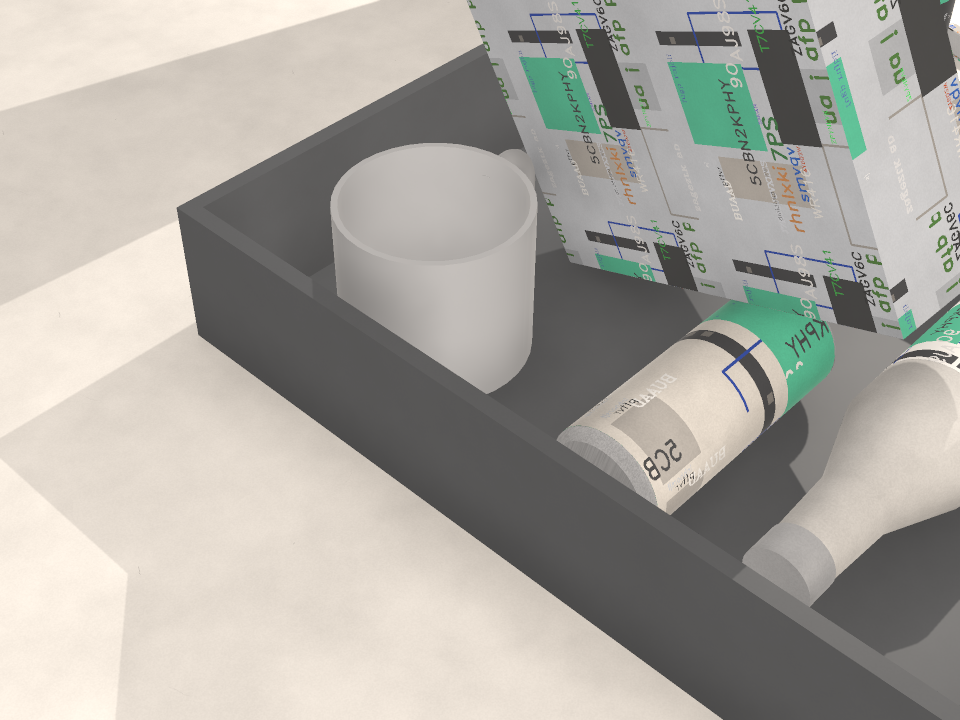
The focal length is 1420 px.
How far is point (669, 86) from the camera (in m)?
0.57
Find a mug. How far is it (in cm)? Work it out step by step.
Location: (443, 224)
Edges: (335, 263), (534, 271)
Size in pixels = sqrt((534 - 335)**2 + (271 - 263)**2) = 199 px
Real size ~ 8.7 cm
Depth = focal length * real size / size in pixels = 1420 * 8.7 / 199 = 62.1 cm
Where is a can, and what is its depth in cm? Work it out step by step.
Location: (703, 401)
Edges: (665, 351), (748, 445)
Size in pixels = sqrt((748 - 665)**2 + (445 - 351)**2) = 125 px
Real size ~ 5.1 cm
Depth = focal length * real size / size in pixels = 1420 * 5.1 / 125 = 57.9 cm
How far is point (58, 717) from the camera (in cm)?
52.2
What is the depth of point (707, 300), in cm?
69.4
